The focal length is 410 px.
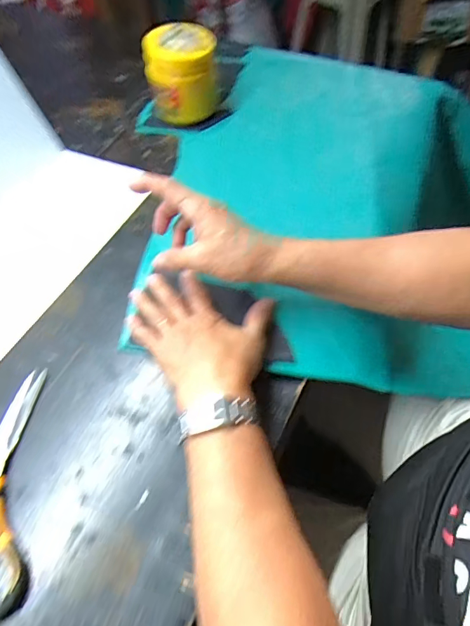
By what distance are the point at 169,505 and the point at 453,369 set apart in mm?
365

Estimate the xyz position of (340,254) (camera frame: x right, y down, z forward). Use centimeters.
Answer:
(8.9, -5.0, 34.2)

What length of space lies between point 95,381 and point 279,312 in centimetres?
19.1

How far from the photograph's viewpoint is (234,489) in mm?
250

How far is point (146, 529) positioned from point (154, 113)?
1.921 feet

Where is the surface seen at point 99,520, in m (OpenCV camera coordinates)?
(-0.104, 0.159, 0.312)

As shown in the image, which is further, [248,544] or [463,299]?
[463,299]

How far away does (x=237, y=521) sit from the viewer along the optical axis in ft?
0.79

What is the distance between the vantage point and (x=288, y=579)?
0.23m

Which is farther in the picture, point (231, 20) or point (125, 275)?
point (231, 20)

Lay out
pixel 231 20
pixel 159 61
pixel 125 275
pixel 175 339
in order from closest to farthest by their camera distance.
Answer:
pixel 175 339, pixel 125 275, pixel 159 61, pixel 231 20

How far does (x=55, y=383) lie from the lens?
1.264 ft

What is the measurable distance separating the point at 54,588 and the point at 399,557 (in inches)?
10.57

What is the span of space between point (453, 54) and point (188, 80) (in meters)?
1.32

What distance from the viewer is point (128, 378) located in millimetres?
386

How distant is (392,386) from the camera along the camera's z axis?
0.39m

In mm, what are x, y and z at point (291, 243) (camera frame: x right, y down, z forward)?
(50, -61, 356)

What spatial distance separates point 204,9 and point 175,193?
89.45 inches

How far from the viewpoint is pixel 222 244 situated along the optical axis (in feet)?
1.14

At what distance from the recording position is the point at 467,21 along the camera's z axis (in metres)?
1.23

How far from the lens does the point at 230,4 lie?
2.21m

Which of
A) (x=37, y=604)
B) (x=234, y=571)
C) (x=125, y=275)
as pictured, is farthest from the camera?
(x=125, y=275)

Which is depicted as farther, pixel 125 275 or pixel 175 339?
pixel 125 275
